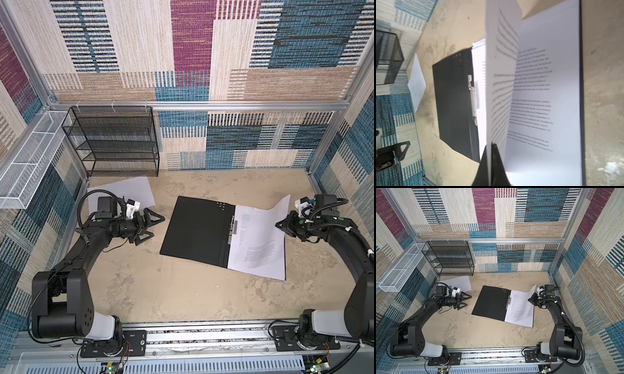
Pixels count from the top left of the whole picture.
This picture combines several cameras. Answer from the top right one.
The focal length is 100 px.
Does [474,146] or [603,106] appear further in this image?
[474,146]

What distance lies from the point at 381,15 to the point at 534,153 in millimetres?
670

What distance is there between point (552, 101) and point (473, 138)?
0.759 feet

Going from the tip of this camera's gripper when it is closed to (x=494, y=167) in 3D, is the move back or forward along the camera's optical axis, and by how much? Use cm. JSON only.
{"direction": "back", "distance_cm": 2.6}

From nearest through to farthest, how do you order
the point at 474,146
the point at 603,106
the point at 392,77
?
the point at 603,106 → the point at 474,146 → the point at 392,77

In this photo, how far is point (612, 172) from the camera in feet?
0.486

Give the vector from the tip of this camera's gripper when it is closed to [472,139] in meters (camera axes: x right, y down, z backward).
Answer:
(-0.072, 0.078, -0.211)

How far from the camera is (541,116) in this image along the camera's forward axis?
18.9 centimetres

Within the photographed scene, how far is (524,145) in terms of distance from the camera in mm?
212

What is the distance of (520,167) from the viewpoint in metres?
0.221

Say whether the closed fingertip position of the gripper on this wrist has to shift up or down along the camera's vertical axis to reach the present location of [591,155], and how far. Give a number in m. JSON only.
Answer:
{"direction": "down", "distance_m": 0.031}

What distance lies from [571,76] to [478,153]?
0.919 ft

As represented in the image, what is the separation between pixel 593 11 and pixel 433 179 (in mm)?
853

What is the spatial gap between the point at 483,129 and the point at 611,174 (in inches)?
8.82

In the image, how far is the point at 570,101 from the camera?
0.537 ft

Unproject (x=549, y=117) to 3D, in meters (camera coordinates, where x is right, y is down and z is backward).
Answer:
(0.080, 0.037, -0.182)

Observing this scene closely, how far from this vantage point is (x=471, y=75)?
0.280 metres

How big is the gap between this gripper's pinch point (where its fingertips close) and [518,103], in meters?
0.129

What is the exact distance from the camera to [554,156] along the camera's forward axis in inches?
7.24

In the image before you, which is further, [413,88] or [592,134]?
[413,88]

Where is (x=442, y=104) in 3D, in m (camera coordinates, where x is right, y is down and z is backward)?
(-0.227, 0.043, -0.398)

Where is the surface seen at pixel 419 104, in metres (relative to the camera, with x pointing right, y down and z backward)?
(-0.480, 0.065, -0.584)

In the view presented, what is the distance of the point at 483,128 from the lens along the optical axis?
0.271 meters

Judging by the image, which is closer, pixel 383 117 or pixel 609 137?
pixel 609 137

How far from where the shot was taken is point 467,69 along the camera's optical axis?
0.288 metres

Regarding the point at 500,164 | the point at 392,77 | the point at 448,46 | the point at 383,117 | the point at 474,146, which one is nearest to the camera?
the point at 500,164

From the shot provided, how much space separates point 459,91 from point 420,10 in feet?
1.222
